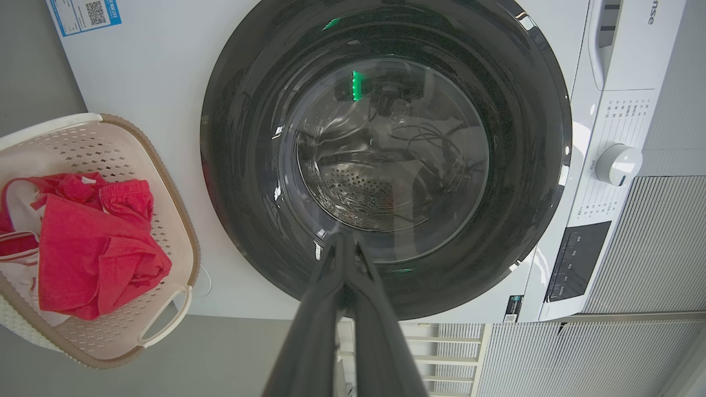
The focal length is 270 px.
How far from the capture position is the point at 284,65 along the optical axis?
0.29 m

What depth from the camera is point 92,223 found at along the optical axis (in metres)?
0.27

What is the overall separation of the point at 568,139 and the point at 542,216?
9.2cm

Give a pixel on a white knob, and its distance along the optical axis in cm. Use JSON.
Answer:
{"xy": [618, 164], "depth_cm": 31.8}

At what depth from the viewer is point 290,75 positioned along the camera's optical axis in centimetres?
29.7

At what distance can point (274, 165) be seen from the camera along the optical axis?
1.182 ft

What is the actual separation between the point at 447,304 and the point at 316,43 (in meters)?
0.38

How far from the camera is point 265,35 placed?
27.1cm

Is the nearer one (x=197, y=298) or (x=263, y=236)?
(x=263, y=236)

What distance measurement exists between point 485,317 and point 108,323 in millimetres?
568

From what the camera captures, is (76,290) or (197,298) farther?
(197,298)

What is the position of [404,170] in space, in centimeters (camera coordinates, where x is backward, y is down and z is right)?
(-37.0, -3.1, 7.1)

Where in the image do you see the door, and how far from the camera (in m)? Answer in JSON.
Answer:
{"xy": [386, 159], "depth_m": 0.368}

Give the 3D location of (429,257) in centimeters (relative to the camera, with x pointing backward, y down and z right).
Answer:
(-39.0, 9.5, 11.2)

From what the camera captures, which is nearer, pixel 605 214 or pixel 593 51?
pixel 593 51

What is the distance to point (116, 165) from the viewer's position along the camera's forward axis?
1.158 feet

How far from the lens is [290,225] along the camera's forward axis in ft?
1.28

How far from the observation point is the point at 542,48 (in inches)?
10.03

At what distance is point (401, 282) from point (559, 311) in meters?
0.29
